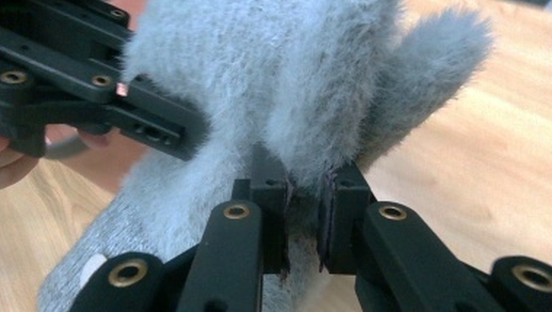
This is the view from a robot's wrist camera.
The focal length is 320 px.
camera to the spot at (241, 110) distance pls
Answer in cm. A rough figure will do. That's 9 centimeters.
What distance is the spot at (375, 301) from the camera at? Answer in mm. 69 millimeters.
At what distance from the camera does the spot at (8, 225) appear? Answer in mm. It's roughly 292 millimeters from the lens.
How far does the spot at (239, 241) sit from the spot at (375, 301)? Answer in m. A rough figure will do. About 0.03 meters, straight-line.
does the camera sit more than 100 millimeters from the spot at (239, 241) No
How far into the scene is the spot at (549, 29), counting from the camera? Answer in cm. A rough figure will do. The spot at (549, 29) sits about 32 centimeters away.
